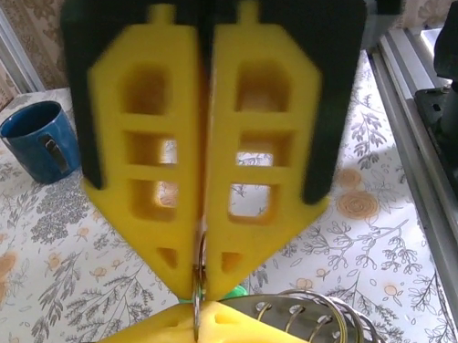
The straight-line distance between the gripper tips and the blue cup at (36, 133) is 41.5 cm.
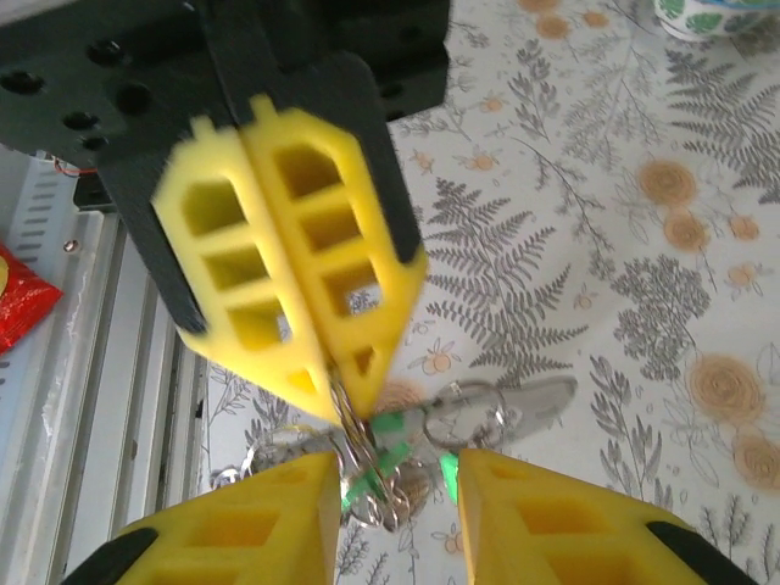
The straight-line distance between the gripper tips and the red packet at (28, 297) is 31.7 cm.
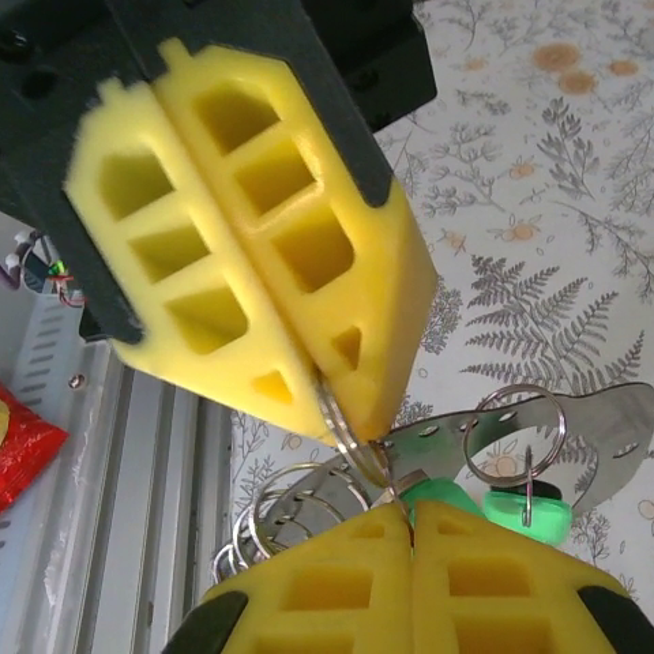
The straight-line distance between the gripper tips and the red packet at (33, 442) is 30.0 cm.
